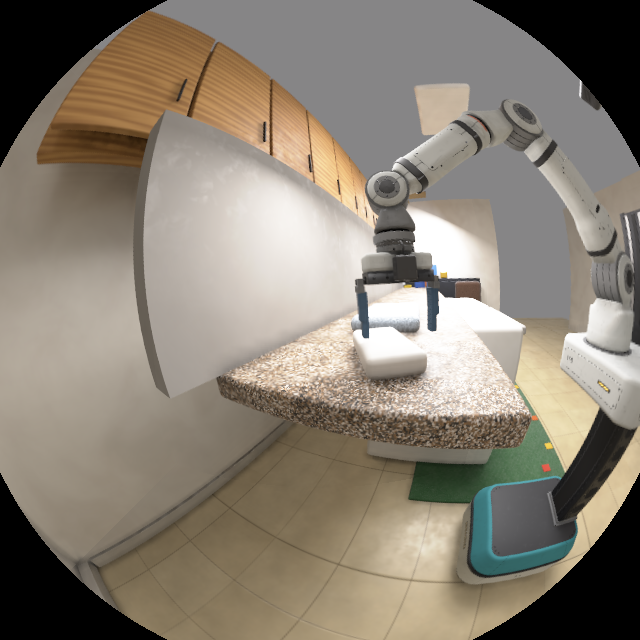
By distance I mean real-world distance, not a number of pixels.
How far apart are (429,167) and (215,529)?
4.952ft

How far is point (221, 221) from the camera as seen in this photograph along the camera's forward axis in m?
0.329

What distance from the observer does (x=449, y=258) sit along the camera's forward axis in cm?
343.3

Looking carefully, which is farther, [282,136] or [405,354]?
[282,136]

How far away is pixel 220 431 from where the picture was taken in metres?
1.004

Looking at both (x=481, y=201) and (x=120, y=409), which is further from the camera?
(x=481, y=201)

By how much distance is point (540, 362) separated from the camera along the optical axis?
166.8 centimetres

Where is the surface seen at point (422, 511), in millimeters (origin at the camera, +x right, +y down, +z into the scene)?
(506, 945, 663)

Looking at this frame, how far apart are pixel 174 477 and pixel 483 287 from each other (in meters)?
4.811

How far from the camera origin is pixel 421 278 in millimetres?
300

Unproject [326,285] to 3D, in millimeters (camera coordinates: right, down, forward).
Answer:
(21, -114, 698)

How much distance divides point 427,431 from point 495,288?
4.405 m

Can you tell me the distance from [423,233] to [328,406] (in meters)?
4.270

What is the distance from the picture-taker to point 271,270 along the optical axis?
0.458 m

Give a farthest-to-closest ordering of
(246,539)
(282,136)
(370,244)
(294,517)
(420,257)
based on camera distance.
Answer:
(370,244), (282,136), (294,517), (246,539), (420,257)

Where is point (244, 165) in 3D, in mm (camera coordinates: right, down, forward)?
(-163, -333, 356)

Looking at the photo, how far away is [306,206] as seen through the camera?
583 millimetres

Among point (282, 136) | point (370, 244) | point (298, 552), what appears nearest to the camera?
point (298, 552)

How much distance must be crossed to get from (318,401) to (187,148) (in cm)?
45.6

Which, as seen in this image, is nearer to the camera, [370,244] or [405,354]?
[405,354]

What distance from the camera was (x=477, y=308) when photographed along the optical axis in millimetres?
1208

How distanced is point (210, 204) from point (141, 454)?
1.039 meters

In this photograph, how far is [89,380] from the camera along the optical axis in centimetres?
43.9
